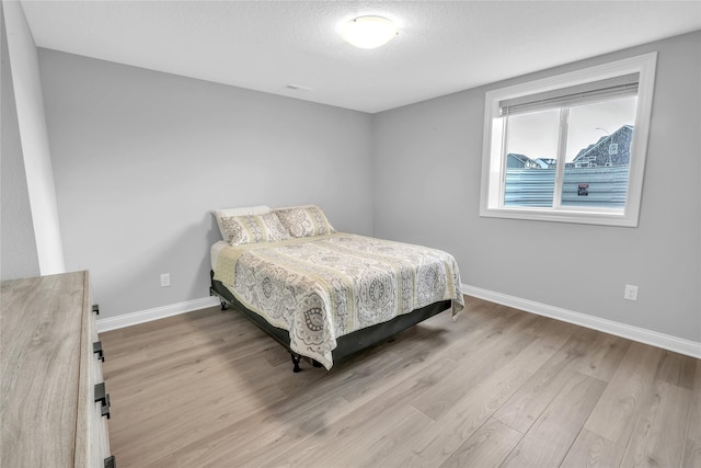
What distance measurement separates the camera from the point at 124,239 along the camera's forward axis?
2818 millimetres

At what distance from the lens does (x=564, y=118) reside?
291 centimetres

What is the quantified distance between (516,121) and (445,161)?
80 centimetres

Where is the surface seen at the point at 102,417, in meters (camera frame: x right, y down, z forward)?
(-0.69, 0.51, 0.91)

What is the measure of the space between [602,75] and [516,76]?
0.67 metres

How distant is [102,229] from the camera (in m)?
2.71

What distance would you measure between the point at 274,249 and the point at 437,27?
2059mm

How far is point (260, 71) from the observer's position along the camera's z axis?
9.35ft

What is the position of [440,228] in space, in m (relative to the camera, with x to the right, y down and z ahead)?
(1.07, -0.06, 3.87)

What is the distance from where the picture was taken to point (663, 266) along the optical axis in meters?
2.40

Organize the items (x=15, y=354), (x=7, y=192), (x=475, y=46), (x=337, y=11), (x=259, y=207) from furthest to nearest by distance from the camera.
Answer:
(x=259, y=207) → (x=475, y=46) → (x=337, y=11) → (x=7, y=192) → (x=15, y=354)

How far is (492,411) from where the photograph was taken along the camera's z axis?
1.80 meters

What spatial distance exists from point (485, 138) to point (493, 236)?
0.99 metres

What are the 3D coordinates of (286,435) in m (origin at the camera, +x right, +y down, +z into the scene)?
(-0.32, 1.01, 1.65)

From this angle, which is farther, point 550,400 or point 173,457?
point 550,400

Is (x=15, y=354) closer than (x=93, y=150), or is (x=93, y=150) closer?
(x=15, y=354)

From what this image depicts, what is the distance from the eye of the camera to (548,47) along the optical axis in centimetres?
238

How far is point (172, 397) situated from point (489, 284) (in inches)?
117

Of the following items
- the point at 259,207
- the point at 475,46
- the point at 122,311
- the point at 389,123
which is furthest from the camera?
the point at 389,123

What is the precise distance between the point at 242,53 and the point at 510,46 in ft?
6.46

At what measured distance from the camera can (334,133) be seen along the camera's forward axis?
13.6ft

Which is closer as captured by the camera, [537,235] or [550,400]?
[550,400]

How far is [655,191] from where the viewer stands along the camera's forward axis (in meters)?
2.38
